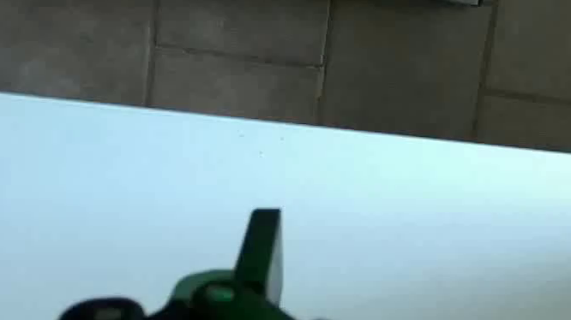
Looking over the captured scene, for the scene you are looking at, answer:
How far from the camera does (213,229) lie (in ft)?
1.484

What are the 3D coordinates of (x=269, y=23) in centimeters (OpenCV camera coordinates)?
(-2.8, -25.5, 118.1)

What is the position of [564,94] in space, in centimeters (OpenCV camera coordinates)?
(57.4, -13.5, 125.8)

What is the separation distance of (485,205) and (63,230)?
305 millimetres

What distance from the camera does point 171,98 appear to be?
46.88 inches

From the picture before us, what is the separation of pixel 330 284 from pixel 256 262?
344 mm

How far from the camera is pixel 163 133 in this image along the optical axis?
441 millimetres

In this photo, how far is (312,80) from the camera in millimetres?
1204

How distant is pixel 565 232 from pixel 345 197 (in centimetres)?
17.7

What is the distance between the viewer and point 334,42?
3.925 ft

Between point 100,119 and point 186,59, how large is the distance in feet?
2.498

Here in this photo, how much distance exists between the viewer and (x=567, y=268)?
477mm

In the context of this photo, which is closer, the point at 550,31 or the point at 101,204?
the point at 101,204

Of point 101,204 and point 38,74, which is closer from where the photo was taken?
point 101,204

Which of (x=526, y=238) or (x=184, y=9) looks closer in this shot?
(x=526, y=238)

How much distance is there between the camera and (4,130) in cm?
43.5

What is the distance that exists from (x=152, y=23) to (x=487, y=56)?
64.6 centimetres

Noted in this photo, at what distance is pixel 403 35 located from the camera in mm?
1205

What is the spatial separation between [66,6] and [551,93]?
0.948m

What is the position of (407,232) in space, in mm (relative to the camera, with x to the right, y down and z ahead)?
(91, 54, 463)

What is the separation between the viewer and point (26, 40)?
3.793ft
